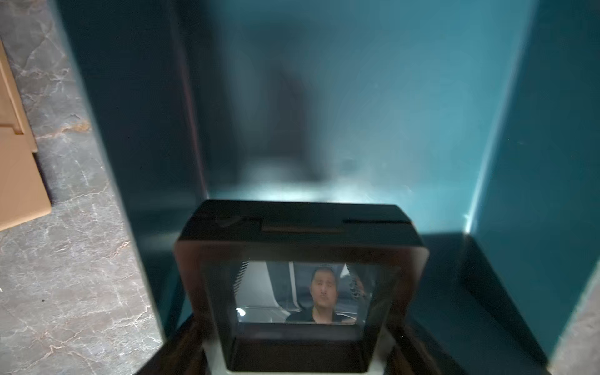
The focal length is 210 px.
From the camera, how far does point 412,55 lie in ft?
0.359

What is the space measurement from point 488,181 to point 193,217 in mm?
163

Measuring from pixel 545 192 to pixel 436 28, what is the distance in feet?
0.300

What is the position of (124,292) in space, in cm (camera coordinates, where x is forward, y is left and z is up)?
(21.0, 17.3, -10.0)

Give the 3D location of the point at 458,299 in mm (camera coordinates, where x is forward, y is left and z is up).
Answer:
(146, -112, -74)

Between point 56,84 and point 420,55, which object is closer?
point 420,55

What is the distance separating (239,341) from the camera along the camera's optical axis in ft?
0.262

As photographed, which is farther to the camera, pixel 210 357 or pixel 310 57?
pixel 310 57

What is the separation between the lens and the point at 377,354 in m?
0.069

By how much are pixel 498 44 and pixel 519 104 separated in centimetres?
3.1

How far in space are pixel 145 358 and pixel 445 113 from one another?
344mm

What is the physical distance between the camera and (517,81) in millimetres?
112

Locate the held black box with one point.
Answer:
[300, 276]

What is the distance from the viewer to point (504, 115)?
0.118m

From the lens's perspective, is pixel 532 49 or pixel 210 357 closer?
pixel 210 357

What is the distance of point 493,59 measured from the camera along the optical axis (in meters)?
0.112

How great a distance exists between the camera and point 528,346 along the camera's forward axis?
0.366 ft

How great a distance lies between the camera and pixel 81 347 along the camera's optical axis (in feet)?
0.717
